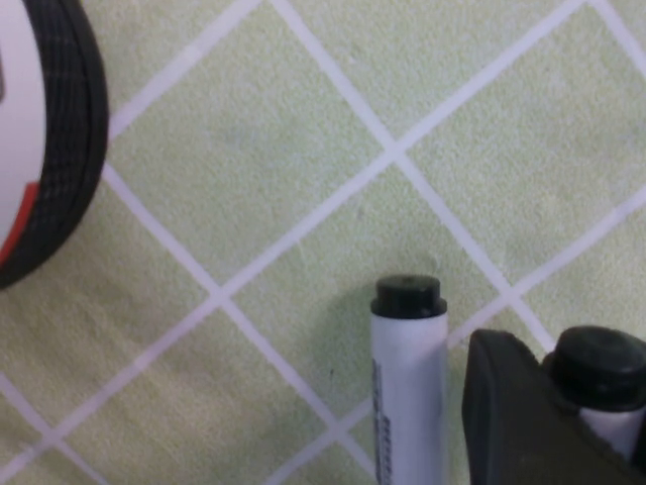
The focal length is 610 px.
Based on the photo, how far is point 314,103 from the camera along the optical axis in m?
0.122

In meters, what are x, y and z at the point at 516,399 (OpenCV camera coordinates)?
(0.028, 0.021, 0.086)

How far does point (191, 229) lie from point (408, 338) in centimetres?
5.0

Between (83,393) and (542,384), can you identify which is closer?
(542,384)

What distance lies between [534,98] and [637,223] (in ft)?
0.112

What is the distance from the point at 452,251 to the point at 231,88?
0.056 m

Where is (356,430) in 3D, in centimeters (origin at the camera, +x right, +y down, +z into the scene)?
(0.9, 4.0, 13.6)

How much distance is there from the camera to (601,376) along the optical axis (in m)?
0.100

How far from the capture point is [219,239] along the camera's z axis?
0.128 m

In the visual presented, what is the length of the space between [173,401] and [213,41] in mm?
76

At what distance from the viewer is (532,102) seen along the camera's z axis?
0.122 m

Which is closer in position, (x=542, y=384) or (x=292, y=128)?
(x=542, y=384)

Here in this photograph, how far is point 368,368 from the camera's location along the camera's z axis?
0.133 metres

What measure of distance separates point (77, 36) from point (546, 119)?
0.298 ft

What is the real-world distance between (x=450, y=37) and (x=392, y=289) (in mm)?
50

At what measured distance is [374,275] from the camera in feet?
0.424

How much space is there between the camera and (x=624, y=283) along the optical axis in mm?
130

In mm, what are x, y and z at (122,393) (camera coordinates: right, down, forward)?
(-42, 31, 134)

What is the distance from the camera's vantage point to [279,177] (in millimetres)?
125

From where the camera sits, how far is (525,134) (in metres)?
0.124
